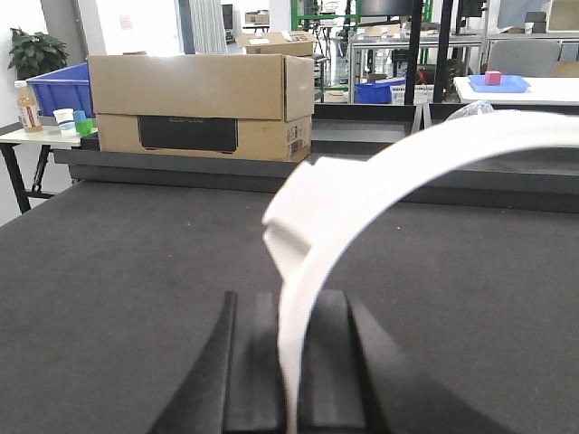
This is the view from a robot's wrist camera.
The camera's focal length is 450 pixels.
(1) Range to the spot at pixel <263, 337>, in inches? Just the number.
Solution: 3.6
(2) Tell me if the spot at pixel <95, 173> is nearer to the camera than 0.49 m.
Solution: No.
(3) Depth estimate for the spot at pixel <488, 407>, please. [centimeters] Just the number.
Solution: 46.6
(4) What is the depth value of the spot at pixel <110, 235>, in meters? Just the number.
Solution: 0.842
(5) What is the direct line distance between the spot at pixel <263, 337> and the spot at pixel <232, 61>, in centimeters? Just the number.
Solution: 89.0
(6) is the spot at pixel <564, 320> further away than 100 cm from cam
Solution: No.
